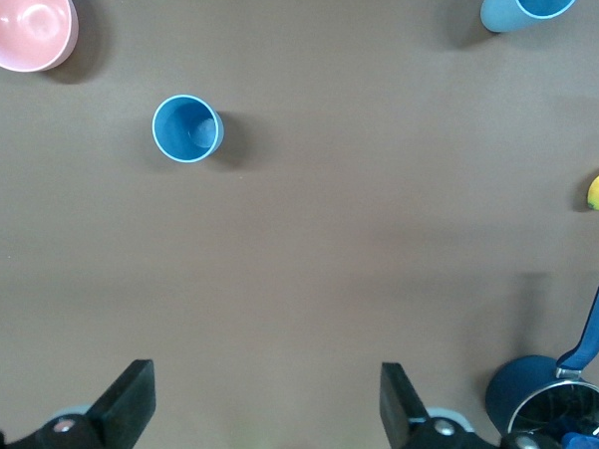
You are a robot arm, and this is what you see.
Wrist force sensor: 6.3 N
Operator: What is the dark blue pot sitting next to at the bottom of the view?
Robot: It is next to one of the gripper's black fingers.
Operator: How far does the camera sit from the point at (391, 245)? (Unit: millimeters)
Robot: 604
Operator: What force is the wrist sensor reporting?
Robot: 6.3 N
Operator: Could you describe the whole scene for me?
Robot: The camera looks down on a plain grey-brown surface with a few colourful items spread across it, including a pink bowl, blue cups and a dark blue pot with a handle. A bit of something yellow and green shows at the right edge. Two black gripper fingers reach in from the bottom.
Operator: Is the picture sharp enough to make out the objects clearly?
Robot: Yes, the objects are reasonably sharp and easy to make out.
